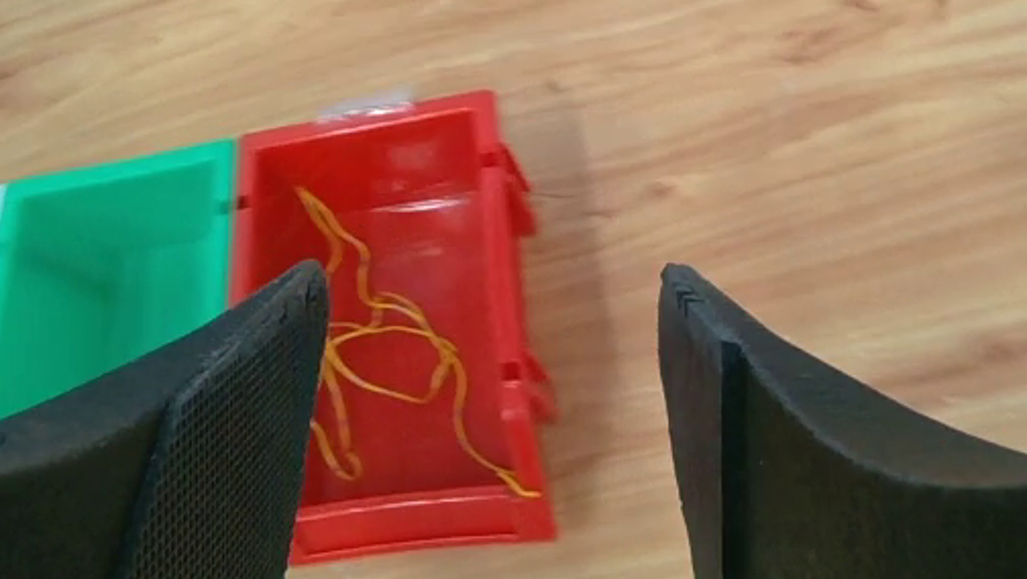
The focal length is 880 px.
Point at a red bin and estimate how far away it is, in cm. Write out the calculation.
Position in the image: (488, 188)
Edge pixels: (366, 111), (412, 549)
Span in pixels = √((412 − 366)² + (549 − 111)²) = 440 px
Physical span ≈ 18.2 cm
Depth = focal length × physical span / span in pixels = 880 × 18.2 / 440 = 36.4 cm
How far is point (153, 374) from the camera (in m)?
0.10
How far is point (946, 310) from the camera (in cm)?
37.3
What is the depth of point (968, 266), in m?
0.38
